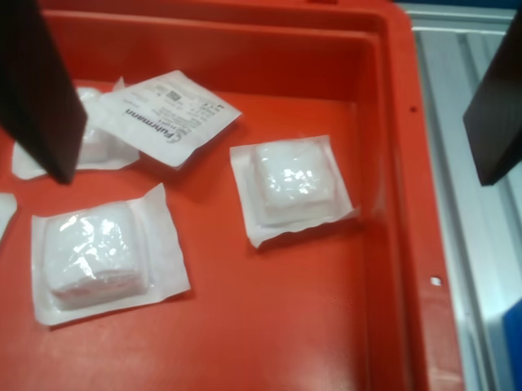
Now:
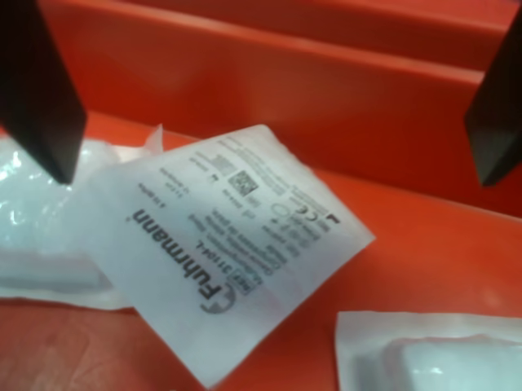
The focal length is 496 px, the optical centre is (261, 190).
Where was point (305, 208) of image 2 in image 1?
[206, 103]
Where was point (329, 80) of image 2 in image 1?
[206, 39]
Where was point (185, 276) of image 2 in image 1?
[157, 131]
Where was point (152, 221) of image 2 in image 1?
[135, 113]
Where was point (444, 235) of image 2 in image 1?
[278, 112]
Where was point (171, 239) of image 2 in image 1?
[146, 119]
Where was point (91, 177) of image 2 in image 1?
[98, 100]
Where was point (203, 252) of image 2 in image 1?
[162, 123]
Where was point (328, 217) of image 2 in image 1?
[218, 106]
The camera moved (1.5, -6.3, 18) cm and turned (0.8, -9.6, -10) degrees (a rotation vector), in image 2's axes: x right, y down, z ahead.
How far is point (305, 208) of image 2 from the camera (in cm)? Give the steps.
Same point in image 1: (206, 103)
Lens distortion: small
Without the rotation = (206, 103) rotated by (-0.8, 9.6, 10) degrees = (304, 109)
Disparity in y = 109 − 208 = -99 px
Pixels from centre = 109 − 190 = -81 px
Depth = (focal length × move down − pixels from centre × move ahead) ÷ disparity = (496 × (-6.3) − (-81) × 18) ÷ (-99) = (-3124.8 − (-1458)) ÷ (-99) = -1666.8 ÷ (-99) = 16.8 cm
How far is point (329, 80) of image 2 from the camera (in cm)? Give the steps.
Same point in image 1: (206, 39)
Lens distortion: small
Without the rotation = (206, 39) rotated by (-0.8, 9.6, 10) degrees = (315, 47)
Disparity in y = 47 − 80 = -33 px
Pixels from centre = 47 − 190 = -143 px
Depth = (focal length × move down − pixels from centre × move ahead) ÷ disparity = (496 × (-6.3) − (-143) × 18) ÷ (-33) = (-3124.8 − (-2574)) ÷ (-33) = -550.8 ÷ (-33) = 16.7 cm
